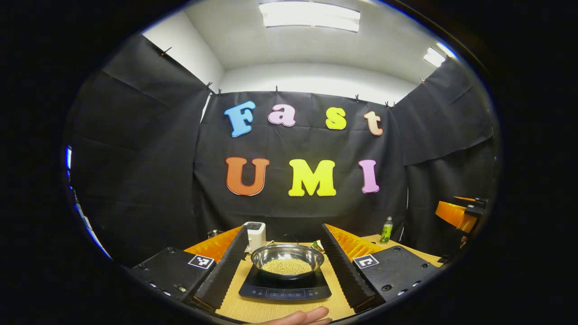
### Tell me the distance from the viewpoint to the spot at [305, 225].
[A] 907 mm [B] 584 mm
A

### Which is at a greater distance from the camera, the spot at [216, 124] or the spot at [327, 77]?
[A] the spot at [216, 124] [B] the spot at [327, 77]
B

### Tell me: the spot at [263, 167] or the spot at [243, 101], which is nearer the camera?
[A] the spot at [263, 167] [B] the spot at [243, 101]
A

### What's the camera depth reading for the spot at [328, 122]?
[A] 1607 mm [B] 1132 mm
B

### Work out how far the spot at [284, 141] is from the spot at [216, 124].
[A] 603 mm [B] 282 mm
A

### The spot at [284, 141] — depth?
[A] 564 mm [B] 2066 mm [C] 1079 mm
C

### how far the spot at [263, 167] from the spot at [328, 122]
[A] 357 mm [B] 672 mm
B

